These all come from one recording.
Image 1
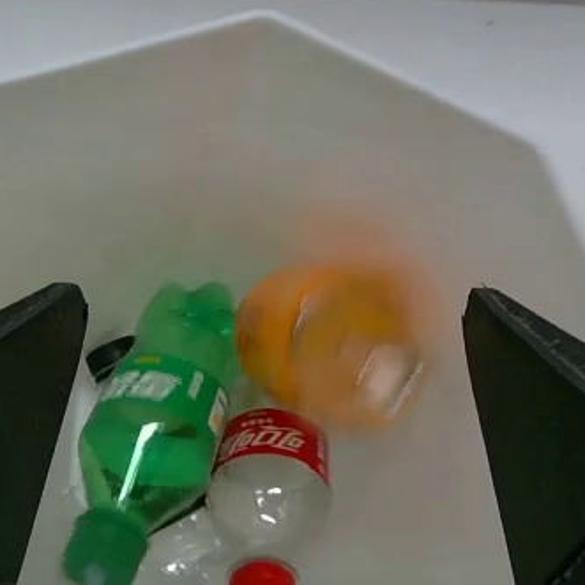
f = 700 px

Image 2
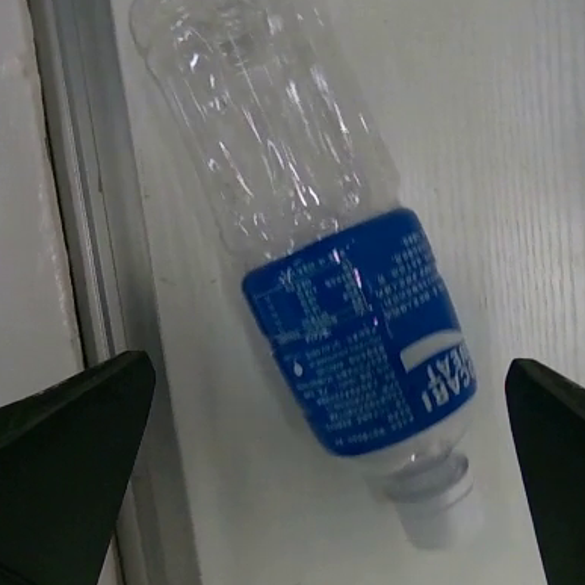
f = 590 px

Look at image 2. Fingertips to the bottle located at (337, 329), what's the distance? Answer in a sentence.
The bottle located at (337, 329) sits 1.3 inches from the gripper's fingertips.
